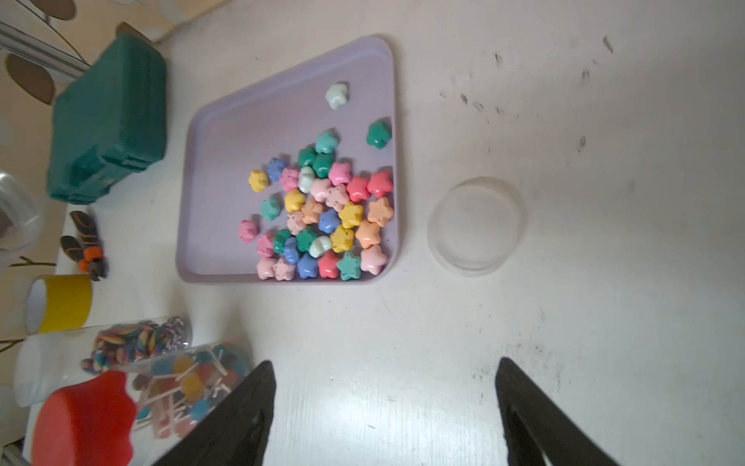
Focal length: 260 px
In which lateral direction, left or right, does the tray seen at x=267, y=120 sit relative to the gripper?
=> left
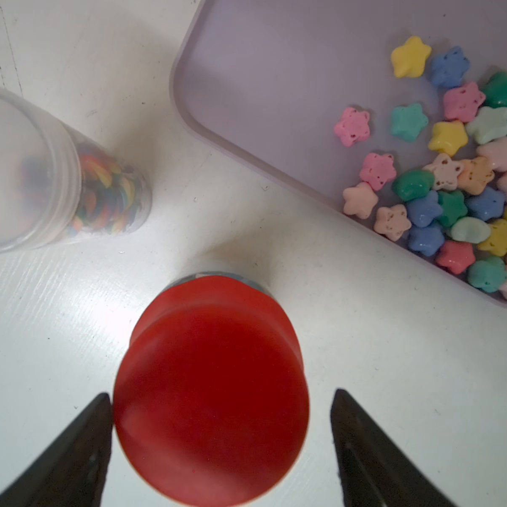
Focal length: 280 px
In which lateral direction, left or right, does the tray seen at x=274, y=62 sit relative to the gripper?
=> right
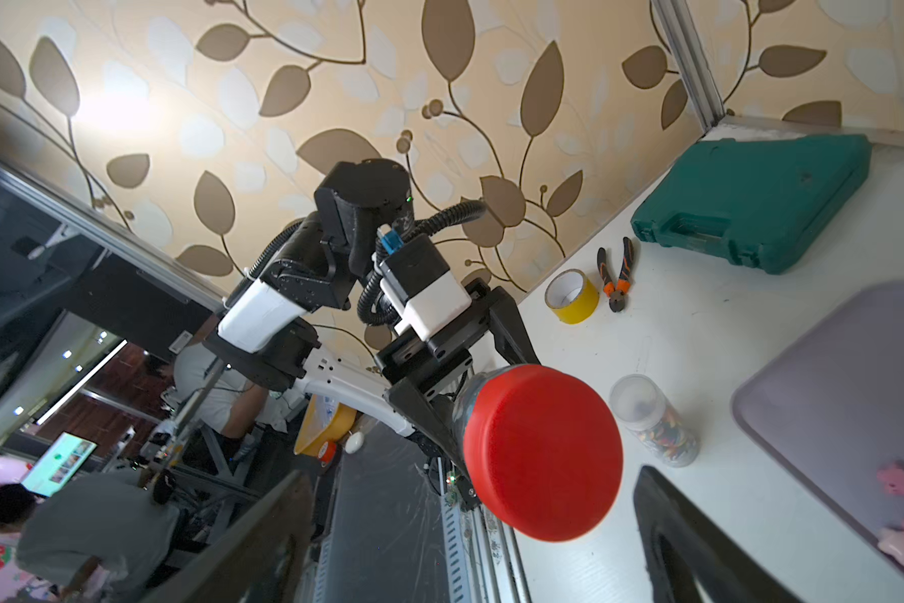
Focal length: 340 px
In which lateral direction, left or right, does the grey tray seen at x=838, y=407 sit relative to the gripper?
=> right
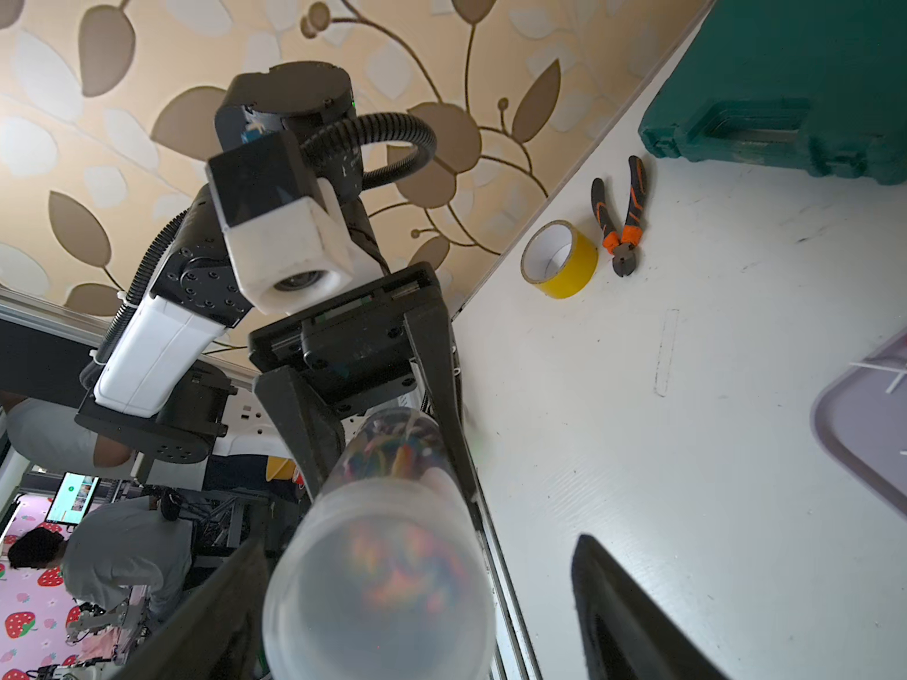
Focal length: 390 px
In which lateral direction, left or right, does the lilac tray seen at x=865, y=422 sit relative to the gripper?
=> right
